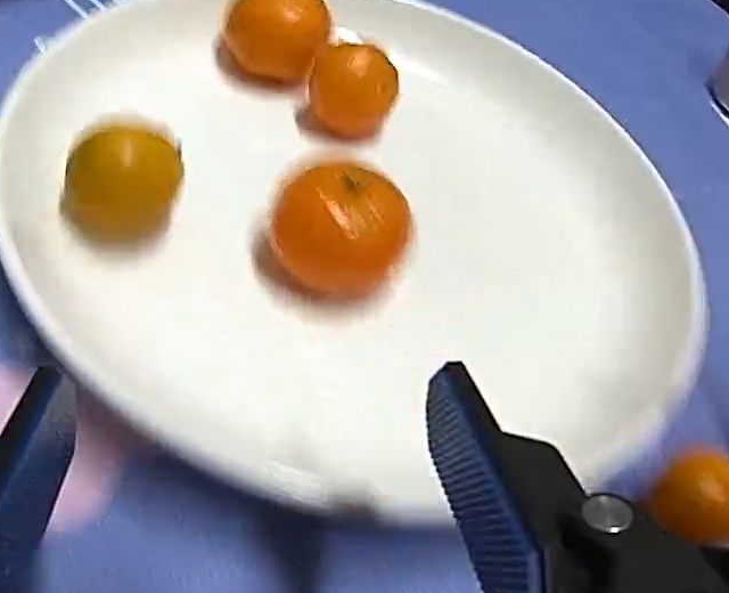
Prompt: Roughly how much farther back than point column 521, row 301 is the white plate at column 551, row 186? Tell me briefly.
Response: Depth difference is 43 mm.

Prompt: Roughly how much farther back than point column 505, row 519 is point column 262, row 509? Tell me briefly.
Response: Depth difference is 96 mm.

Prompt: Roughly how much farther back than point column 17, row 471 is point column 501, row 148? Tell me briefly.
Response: Depth difference is 217 mm.

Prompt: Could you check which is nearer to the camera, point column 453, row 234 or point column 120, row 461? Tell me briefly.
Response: It's point column 120, row 461.

